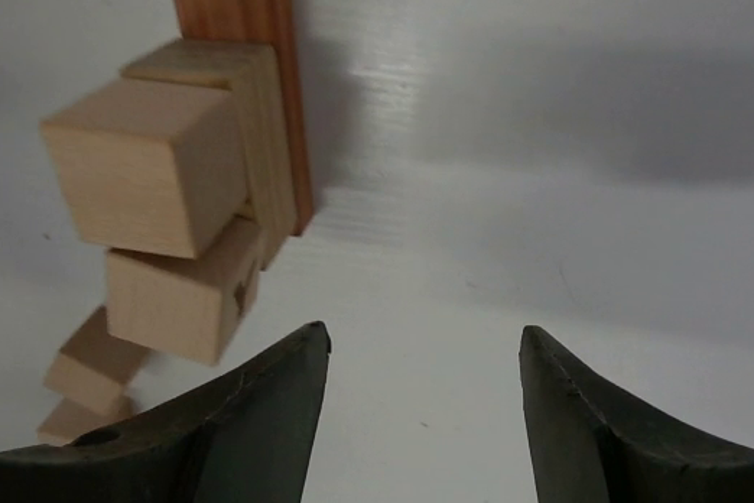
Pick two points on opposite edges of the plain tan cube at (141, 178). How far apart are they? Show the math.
Actual size ≈ 4.0 cm
Edge pixels: (134, 249), (153, 81)
Size in pixels = √((153 − 134)² + (249 − 81)²) = 169 px
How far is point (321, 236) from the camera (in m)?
0.216
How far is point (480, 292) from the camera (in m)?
0.221
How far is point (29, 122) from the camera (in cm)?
20.3
